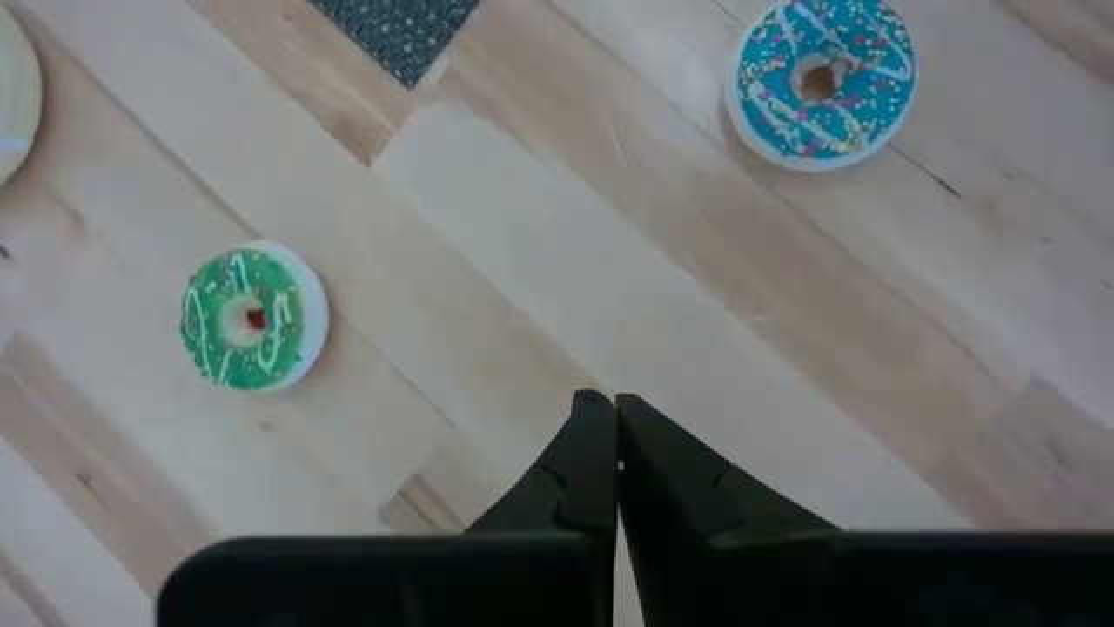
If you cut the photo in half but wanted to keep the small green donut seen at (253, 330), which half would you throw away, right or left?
Right
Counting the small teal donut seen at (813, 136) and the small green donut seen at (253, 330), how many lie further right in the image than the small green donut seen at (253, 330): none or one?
One
